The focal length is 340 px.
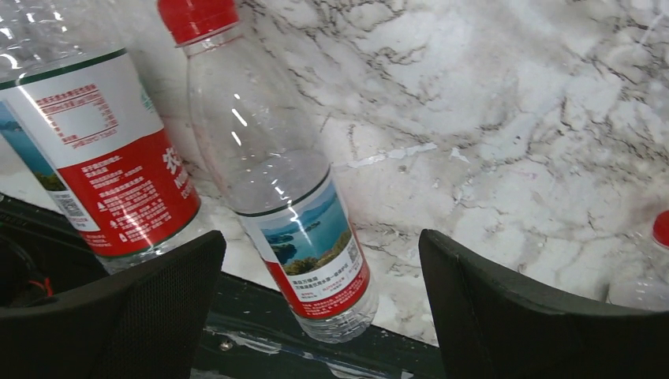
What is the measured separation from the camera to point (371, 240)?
0.27 metres

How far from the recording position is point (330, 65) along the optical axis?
200mm

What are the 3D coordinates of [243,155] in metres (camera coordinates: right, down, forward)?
(-0.060, -0.025, 0.218)

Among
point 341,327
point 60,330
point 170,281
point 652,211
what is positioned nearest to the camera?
point 60,330

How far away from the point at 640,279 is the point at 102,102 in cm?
46.4

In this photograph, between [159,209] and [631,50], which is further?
[631,50]

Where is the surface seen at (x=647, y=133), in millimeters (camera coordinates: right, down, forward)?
(229, -45, 250)

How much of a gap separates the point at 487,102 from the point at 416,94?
0.05 meters

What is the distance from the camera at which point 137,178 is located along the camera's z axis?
0.17 metres

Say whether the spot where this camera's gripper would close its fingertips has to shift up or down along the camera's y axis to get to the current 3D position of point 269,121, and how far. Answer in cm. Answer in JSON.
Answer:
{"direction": "up", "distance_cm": 6.4}

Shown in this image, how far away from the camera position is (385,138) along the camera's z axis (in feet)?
0.75

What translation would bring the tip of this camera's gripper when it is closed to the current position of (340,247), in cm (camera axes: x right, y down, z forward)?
(0.9, 1.3, 5.2)

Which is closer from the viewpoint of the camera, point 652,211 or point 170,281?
point 170,281

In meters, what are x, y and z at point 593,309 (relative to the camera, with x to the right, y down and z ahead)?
(0.047, 0.021, 0.062)

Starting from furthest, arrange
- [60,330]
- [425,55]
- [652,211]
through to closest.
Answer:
[652,211] → [425,55] → [60,330]

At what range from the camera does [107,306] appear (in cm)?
7.3

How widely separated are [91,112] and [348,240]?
5.62 inches

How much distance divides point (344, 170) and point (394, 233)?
7.2 cm

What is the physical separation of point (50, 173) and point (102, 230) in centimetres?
3.4

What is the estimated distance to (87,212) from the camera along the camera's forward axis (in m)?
0.16

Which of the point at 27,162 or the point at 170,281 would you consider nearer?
the point at 170,281

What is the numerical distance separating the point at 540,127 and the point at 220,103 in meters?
0.21

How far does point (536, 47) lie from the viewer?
208 millimetres

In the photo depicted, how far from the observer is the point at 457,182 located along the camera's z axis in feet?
0.83

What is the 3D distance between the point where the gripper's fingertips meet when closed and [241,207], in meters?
0.06

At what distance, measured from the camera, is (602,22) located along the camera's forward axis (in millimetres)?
205

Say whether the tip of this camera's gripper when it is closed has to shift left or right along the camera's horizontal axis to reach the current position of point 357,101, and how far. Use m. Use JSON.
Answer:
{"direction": "right", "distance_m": 0.020}
